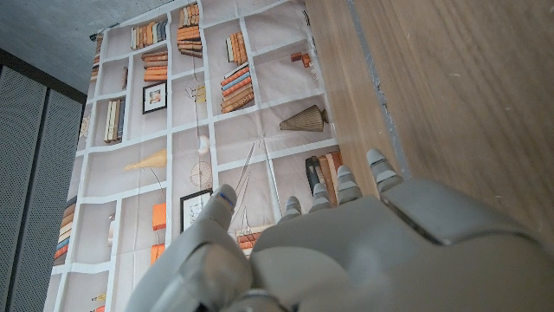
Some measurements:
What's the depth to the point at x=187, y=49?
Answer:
28.0 inches.
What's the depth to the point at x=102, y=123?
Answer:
26.8 inches.
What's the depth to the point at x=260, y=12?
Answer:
27.4 inches.
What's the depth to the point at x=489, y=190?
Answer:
5.2 inches.
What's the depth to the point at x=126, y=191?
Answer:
22.6 inches.
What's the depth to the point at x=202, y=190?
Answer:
21.0 inches.
